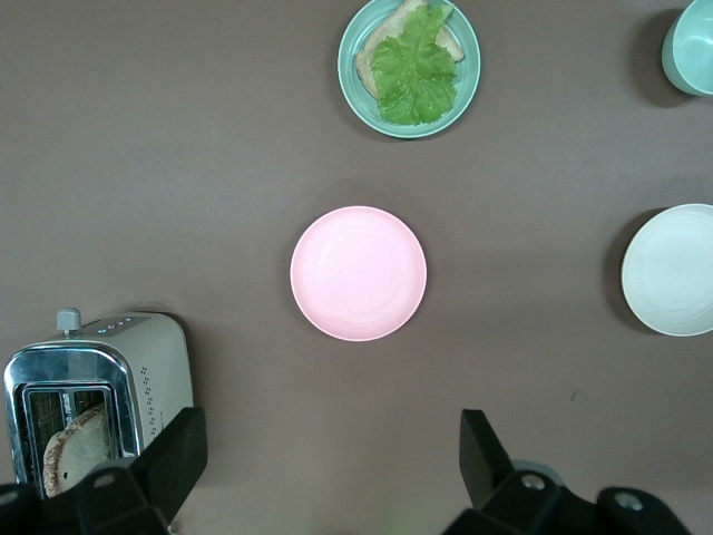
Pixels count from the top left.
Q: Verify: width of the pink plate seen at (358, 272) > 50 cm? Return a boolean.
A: false
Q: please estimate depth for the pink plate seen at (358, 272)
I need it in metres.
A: ~0.65 m
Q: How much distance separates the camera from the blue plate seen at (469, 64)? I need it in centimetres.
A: ~60 cm
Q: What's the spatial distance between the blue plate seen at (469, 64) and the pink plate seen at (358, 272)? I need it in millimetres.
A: ~335 mm
